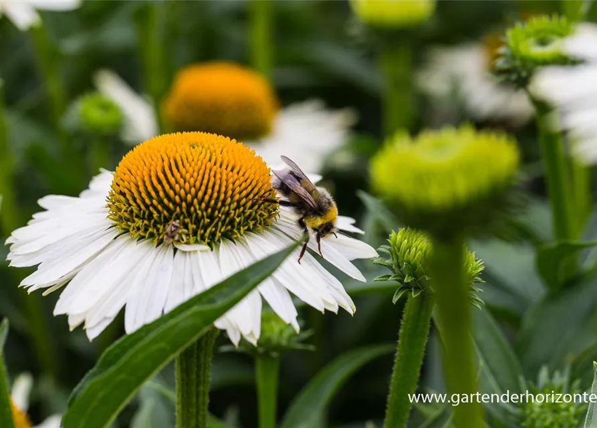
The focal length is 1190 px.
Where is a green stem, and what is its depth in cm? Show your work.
Pixel: (555, 174)
Opposite edges: (541, 102), (567, 239)
Size in pixels = sqrt((567 - 541)^2 + (239 - 102)^2) = 139 px
Real size: about 4.0 cm
Distance = focal length * real size / size in pixels = 1190 * 4.0 / 139 = 34.2 cm
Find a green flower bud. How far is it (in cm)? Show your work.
Pixel: (446, 178)
Opposite edges: (373, 184), (516, 170)
Size in pixels = sqrt((516 - 373)^2 + (184 - 170)^2) = 144 px
Real size: about 2.4 cm
Distance = focal length * real size / size in pixels = 1190 * 2.4 / 144 = 19.8 cm
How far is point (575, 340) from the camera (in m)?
0.335
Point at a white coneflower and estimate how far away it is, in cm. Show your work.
Pixel: (194, 245)
Opposite edges: (10, 239), (374, 250)
Size in pixels = sqrt((374 - 10)^2 + (250 - 239)^2) = 364 px
Real size: about 8.2 cm
Distance = focal length * real size / size in pixels = 1190 * 8.2 / 364 = 26.8 cm
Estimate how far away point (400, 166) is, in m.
0.204
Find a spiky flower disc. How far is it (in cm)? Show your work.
Pixel: (190, 188)
Opposite edges: (110, 191), (272, 188)
Size in pixels = sqrt((272 - 110)^2 + (191 - 188)^2) = 162 px
Real size: about 3.7 cm
Distance = focal length * real size / size in pixels = 1190 * 3.7 / 162 = 27.2 cm
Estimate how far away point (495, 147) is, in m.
0.202
